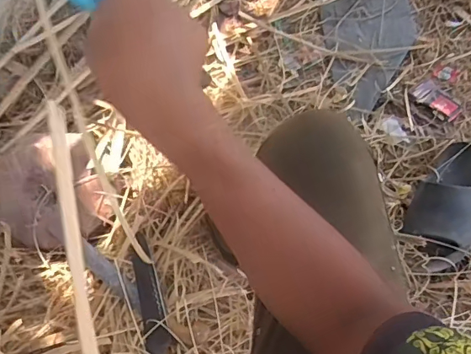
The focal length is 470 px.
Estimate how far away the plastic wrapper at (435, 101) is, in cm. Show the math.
Opposite edges: (417, 85), (455, 119)
True span ≈ 10.5 cm
Span in the image = √((455 − 417)² + (119 − 85)²) = 51 px
Depth = focal length × true span / span in the image = 470 × 10.5 / 51 = 96.8 cm
